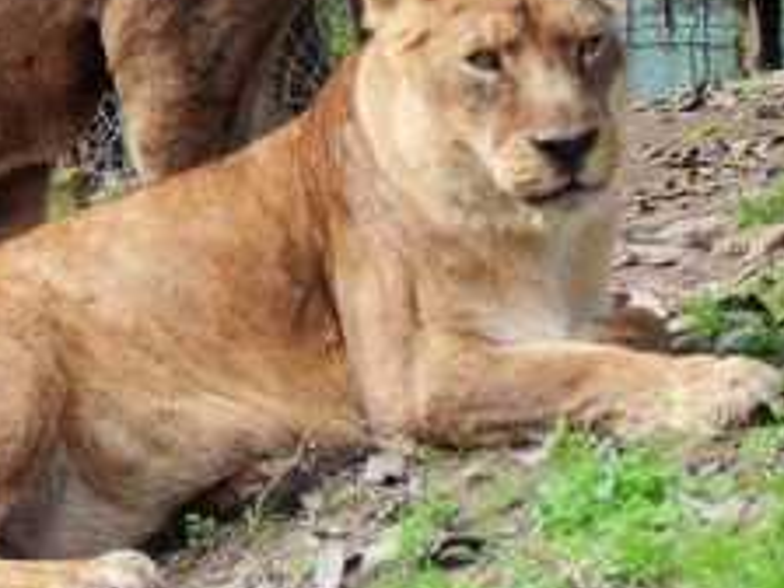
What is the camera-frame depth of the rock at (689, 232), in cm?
855.5
